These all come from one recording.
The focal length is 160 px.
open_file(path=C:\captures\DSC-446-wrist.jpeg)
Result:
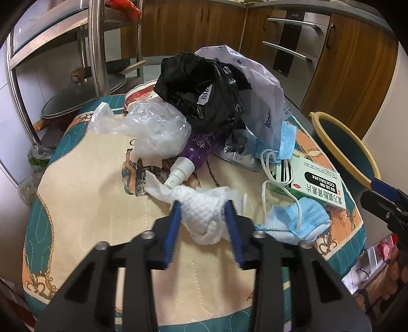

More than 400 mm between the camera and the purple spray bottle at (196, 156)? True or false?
false
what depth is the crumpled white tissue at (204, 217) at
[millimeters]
112 mm
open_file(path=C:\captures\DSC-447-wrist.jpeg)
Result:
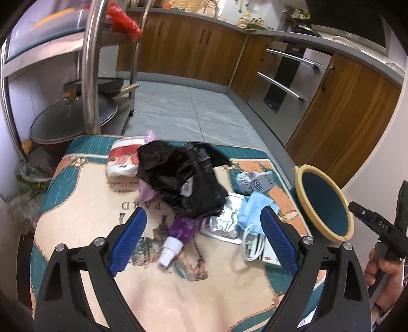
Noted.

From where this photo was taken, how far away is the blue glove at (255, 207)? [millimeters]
238 mm
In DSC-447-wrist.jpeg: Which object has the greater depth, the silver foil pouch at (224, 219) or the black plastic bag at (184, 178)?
the silver foil pouch
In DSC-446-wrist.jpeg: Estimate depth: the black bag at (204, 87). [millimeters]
166 mm
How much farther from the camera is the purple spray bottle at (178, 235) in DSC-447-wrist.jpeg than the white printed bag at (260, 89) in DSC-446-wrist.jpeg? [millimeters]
43 mm
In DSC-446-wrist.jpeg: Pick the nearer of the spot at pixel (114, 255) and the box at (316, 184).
the spot at pixel (114, 255)
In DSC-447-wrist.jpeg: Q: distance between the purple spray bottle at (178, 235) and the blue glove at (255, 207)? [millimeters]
130 mm
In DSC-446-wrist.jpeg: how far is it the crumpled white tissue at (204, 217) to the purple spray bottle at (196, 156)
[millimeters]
80 mm
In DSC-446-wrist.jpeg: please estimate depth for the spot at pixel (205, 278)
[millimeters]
108 mm
